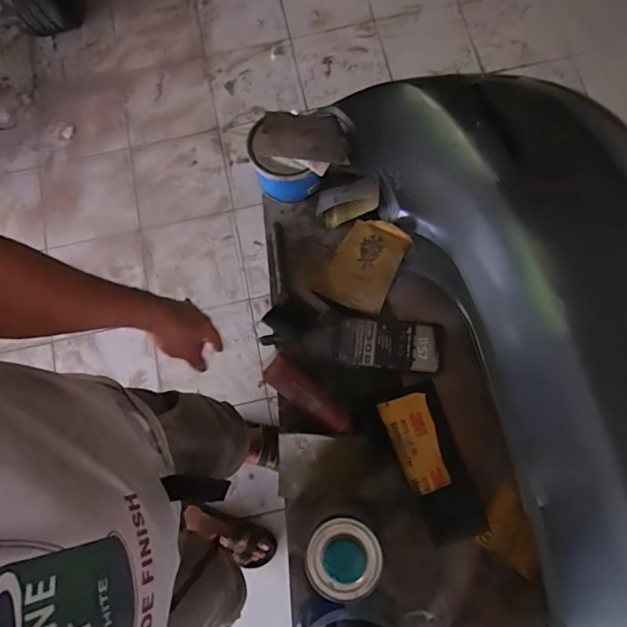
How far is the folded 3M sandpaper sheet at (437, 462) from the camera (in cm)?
70.8
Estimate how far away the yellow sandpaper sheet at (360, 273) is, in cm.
78.9
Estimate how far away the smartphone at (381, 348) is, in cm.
76.9
